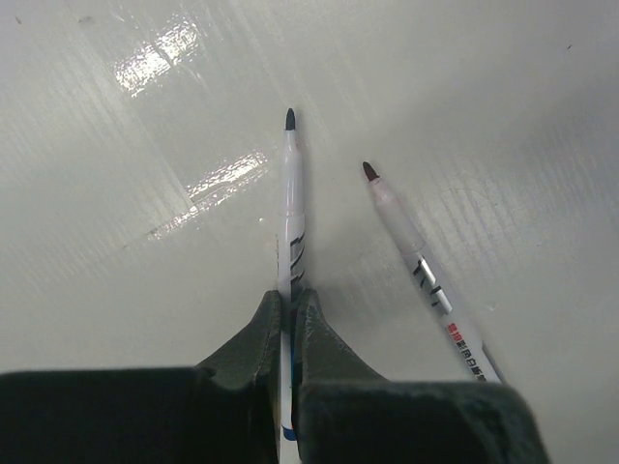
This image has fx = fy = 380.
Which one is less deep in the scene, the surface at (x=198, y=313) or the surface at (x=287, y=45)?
The surface at (x=287, y=45).

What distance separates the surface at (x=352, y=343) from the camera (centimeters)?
15.3 centimeters.

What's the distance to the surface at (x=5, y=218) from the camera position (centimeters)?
14.6 centimeters.

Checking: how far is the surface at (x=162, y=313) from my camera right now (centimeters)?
15.5 centimeters.

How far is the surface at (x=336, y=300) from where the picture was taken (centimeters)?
14.7 centimeters.

